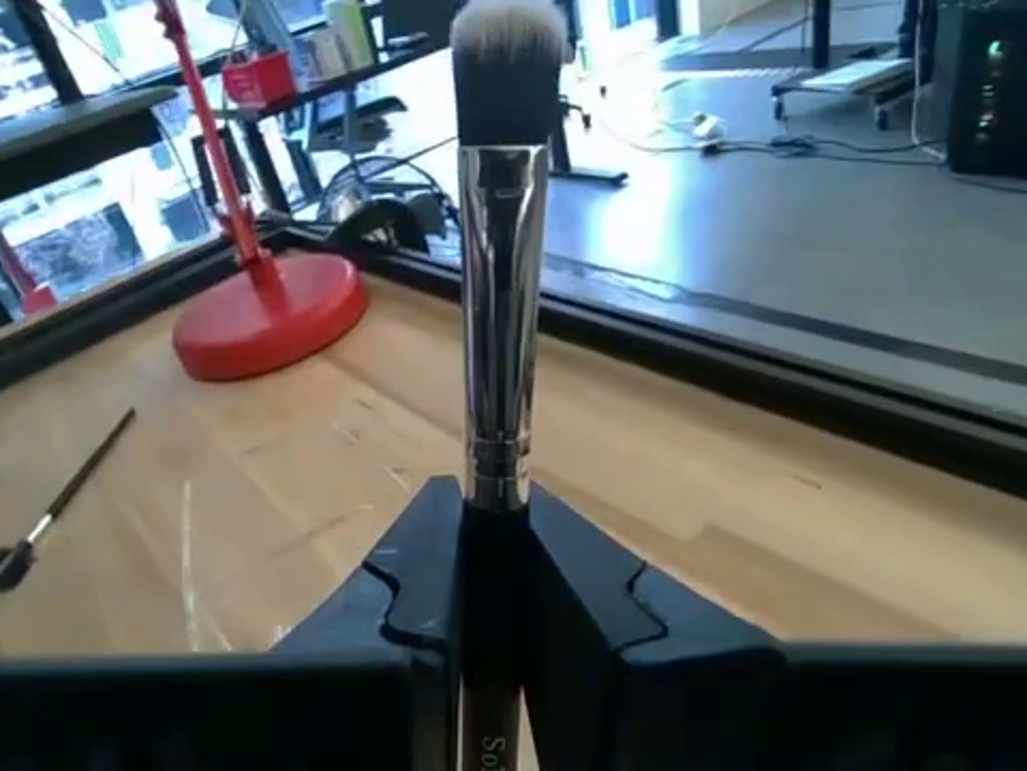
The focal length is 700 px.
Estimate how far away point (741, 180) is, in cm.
268.8
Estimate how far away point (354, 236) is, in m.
0.587
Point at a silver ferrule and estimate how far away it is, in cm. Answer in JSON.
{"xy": [503, 172], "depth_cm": 7.1}
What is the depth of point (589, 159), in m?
3.314
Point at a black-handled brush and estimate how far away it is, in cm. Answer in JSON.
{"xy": [5, 568], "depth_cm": 35.2}
